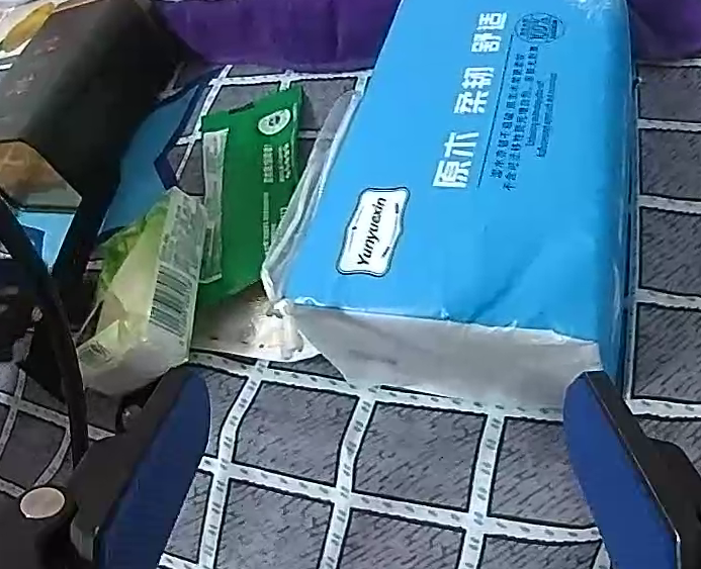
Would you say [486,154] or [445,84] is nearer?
[486,154]

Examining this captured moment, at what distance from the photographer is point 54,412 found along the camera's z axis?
249 mm

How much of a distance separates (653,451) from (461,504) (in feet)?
0.326

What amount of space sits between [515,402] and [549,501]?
0.032 metres

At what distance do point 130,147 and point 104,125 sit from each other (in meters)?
0.024

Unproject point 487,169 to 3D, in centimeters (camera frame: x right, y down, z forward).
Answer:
(3.7, -3.1, 16.5)

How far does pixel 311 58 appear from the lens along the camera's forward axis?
29.9 cm

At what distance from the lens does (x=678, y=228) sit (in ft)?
0.644

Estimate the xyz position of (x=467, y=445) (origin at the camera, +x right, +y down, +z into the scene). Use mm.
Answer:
(35, 50, 184)

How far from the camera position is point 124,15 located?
1.017ft

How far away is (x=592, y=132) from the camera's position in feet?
0.530

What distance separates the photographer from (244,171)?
27.3cm

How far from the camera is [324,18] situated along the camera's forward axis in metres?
0.280

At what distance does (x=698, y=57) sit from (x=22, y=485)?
0.348 meters

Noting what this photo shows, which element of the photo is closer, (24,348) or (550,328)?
(550,328)

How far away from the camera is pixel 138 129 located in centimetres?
33.6

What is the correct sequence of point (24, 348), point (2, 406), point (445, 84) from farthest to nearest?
point (2, 406)
point (24, 348)
point (445, 84)

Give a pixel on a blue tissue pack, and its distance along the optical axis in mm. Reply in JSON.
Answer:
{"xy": [476, 179], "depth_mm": 165}
